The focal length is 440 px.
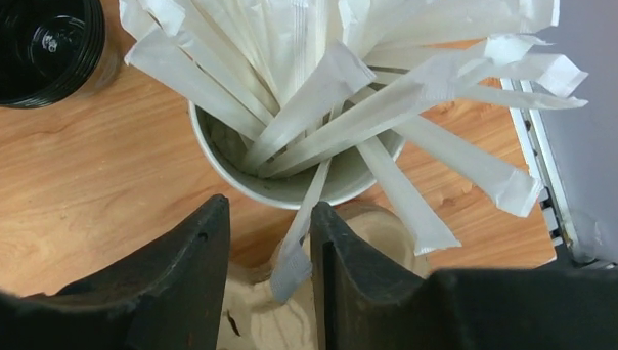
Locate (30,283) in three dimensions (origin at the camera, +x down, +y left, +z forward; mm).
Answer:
(83, 212, 324)

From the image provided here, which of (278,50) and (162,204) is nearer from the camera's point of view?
(278,50)

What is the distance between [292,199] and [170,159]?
0.166 metres

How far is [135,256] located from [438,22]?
137mm

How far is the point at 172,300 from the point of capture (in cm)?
8.4

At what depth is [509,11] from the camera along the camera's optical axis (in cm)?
14.5

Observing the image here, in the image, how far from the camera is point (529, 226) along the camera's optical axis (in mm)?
393

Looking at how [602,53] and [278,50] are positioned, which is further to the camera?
[602,53]

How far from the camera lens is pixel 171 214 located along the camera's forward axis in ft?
1.111

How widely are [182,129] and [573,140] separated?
1.150 ft

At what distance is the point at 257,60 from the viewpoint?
5.53 inches

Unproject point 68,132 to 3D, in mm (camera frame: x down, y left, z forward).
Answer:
(-32, 182, 320)

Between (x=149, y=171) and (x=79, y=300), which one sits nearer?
(x=79, y=300)

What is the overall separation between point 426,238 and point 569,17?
311 millimetres

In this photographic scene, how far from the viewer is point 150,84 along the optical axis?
0.327 metres

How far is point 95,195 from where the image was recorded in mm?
327

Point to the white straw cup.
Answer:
[297, 171]

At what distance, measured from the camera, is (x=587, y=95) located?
37.7 cm
